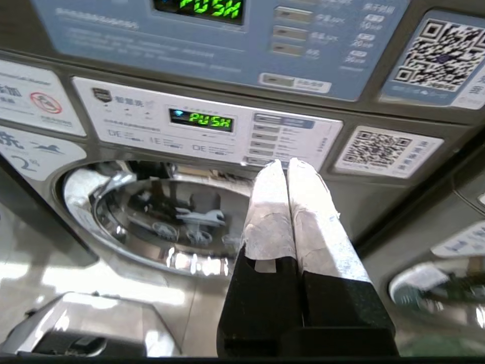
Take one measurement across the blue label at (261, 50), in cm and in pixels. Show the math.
Real size ≈ 28.4 cm
Opposite edges: (57, 50), (383, 50)
Apparent size = 383 - 57 = 326 px
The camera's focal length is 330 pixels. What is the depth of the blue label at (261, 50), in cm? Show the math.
Depth = focal length · real size / apparent size = 330 · 28.4 / 326 = 28.7 cm
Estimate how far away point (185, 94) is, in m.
0.326
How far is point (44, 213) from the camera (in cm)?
79.2
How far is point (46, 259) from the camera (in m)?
1.070
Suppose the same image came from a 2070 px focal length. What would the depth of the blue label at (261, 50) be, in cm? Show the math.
Depth = focal length · real size / apparent size = 2070 · 28.4 / 326 = 180.3 cm
